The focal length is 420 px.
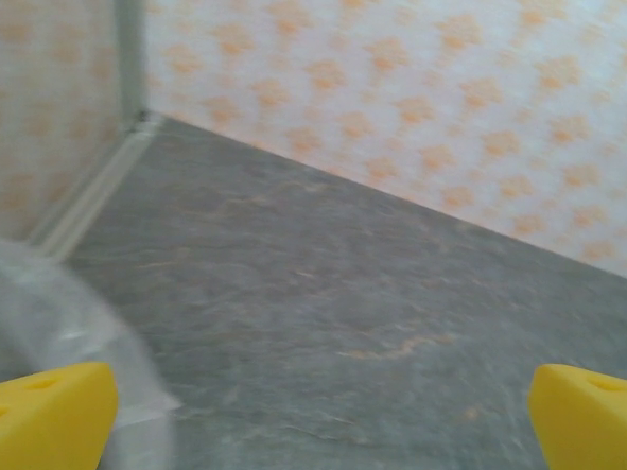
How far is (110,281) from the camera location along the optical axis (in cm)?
50.5

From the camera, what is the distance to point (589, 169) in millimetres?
633

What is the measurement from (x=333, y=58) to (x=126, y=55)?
30.9cm

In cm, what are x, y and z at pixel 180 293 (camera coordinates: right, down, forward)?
(-16.5, 7.3, 52.1)

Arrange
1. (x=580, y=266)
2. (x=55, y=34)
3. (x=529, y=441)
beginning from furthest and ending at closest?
(x=580, y=266), (x=529, y=441), (x=55, y=34)

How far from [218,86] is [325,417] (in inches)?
19.85

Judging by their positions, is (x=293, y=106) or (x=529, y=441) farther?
(x=293, y=106)

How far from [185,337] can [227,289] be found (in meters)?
0.082

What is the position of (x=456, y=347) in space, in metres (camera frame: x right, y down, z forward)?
(0.202, 0.158, 0.588)

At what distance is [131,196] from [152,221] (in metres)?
0.052

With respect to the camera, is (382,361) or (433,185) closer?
(382,361)

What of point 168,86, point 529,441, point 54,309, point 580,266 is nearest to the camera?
point 54,309

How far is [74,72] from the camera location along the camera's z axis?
0.534m

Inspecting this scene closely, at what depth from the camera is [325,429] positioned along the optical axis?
0.475 meters

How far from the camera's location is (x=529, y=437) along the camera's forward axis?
538 millimetres

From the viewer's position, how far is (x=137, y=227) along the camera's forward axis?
1.830ft

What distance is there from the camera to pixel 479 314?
63.4cm

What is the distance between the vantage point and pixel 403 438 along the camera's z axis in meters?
0.493

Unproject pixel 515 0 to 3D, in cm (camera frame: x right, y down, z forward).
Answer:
(23.9, -27.8, 48.4)

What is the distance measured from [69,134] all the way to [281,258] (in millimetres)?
340

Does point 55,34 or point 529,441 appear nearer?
point 55,34

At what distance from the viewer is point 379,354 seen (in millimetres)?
547

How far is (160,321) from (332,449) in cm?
24.4
